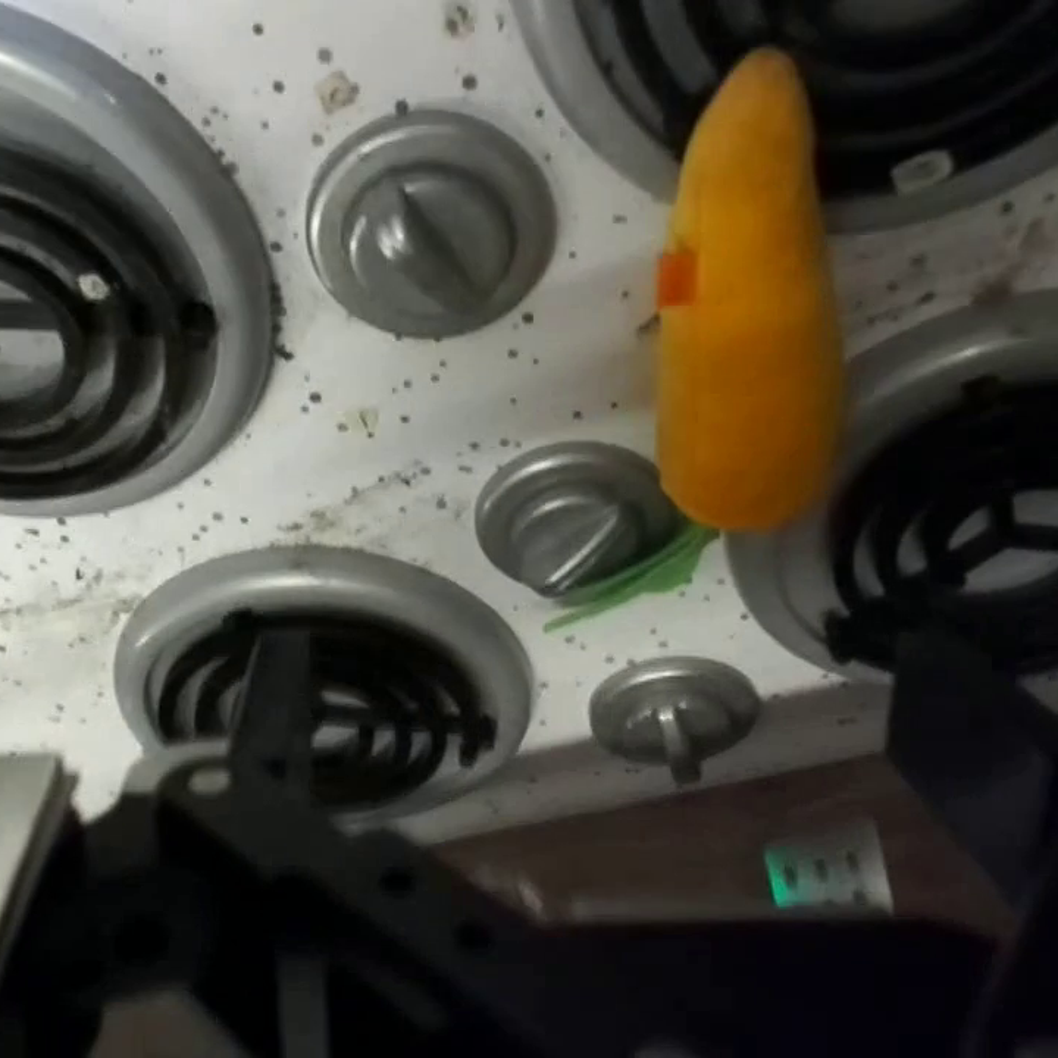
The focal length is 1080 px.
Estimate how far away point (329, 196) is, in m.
0.229
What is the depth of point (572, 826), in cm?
40.2
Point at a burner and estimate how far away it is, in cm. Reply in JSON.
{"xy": [1045, 475], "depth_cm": 26.2}
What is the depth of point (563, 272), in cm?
24.4
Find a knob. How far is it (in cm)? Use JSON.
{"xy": [431, 196], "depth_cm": 22.8}
